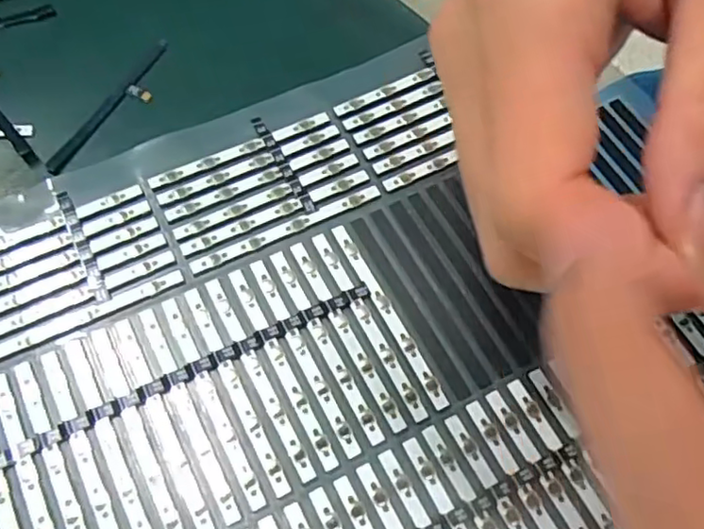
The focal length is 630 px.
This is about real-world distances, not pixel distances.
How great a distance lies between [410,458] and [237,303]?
6.2 cm

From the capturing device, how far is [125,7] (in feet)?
0.762

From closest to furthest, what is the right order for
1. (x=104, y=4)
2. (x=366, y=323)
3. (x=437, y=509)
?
(x=437, y=509) → (x=366, y=323) → (x=104, y=4)

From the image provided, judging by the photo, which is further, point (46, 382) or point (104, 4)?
point (104, 4)

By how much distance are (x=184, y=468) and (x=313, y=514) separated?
0.034 metres

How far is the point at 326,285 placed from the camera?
17.9 centimetres

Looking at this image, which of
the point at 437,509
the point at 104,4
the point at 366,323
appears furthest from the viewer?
the point at 104,4

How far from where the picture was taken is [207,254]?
7.17 inches

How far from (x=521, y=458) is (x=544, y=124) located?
3.47 inches

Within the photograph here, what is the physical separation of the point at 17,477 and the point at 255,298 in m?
0.072

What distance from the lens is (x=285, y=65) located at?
217mm

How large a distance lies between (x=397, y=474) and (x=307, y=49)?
144 millimetres

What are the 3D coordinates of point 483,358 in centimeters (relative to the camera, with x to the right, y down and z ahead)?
(3.6, 2.6, 17.3)

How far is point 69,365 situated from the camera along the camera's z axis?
16.5cm

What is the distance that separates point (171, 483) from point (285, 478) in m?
0.028

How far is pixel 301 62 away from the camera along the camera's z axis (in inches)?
8.59

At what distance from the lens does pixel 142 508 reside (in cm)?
15.2

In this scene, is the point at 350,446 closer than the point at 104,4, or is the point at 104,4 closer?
the point at 350,446

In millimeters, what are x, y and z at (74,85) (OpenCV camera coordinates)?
(-93, -60, 212)

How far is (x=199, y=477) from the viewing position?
0.156 m

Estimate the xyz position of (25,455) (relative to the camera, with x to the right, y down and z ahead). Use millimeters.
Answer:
(-79, 46, 154)

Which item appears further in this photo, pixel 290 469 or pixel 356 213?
pixel 356 213

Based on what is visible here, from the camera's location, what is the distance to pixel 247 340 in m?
0.171
